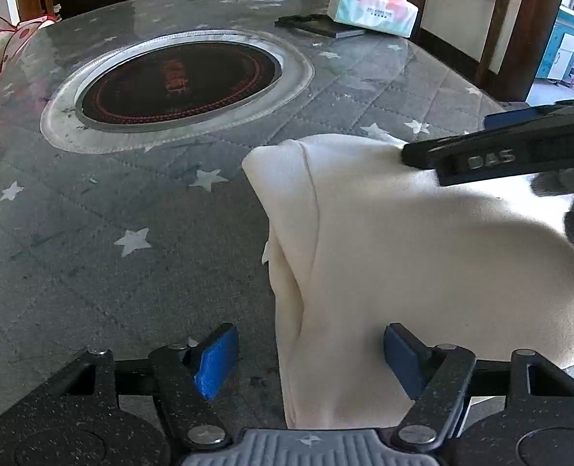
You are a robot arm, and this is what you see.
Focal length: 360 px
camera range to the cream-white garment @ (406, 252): 17.1 centimeters.
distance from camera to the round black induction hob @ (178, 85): 35.1 centimeters.
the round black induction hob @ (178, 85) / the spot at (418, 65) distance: 29.5 centimeters.
